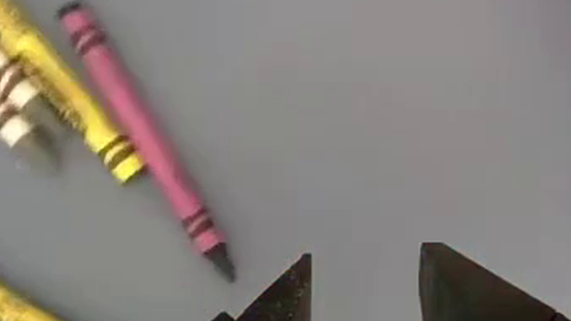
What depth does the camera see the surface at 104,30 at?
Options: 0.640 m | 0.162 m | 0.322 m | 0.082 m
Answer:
0.162 m
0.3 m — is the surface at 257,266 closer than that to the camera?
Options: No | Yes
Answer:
Yes
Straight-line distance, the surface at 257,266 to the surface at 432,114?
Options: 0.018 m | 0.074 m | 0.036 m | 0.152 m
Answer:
0.074 m
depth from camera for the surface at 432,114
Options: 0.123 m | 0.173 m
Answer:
0.173 m
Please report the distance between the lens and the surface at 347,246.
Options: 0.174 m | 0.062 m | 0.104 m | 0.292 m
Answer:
0.174 m
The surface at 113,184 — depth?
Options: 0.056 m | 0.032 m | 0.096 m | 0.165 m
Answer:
0.165 m
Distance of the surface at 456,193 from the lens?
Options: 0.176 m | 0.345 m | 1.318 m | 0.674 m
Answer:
0.176 m
